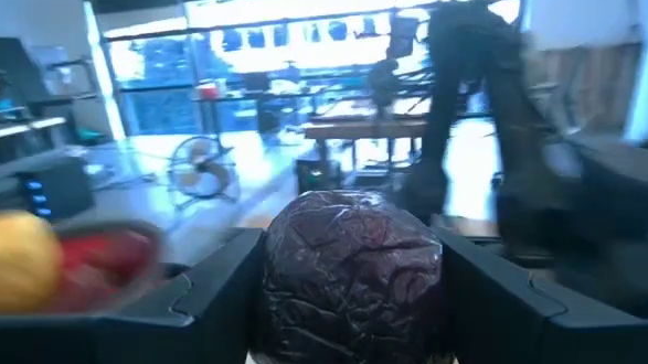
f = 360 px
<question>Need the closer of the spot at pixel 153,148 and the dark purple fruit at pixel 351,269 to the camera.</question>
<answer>dark purple fruit at pixel 351,269</answer>
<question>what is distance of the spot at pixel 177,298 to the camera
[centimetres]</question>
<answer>6.3</answer>
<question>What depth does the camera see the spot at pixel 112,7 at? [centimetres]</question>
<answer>436.4</answer>
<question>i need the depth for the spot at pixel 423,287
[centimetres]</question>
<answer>8.4</answer>
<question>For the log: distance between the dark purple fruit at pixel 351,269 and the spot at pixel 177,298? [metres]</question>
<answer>0.038</answer>
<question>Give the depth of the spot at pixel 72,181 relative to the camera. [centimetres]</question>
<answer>307.9</answer>
